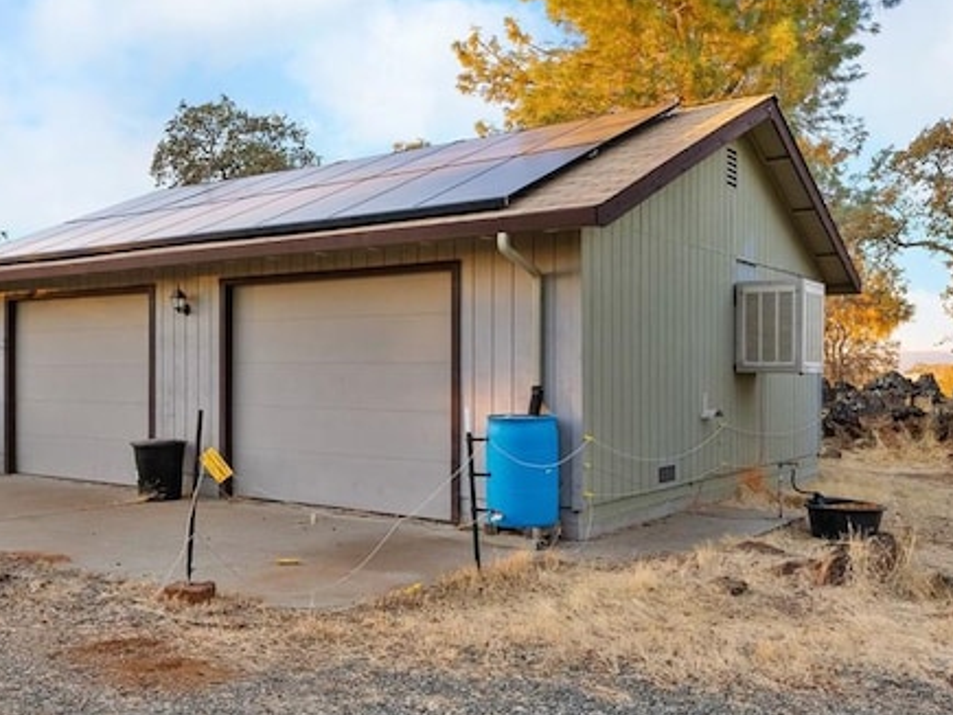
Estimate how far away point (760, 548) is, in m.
6.520
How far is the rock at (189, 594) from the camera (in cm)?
512.9
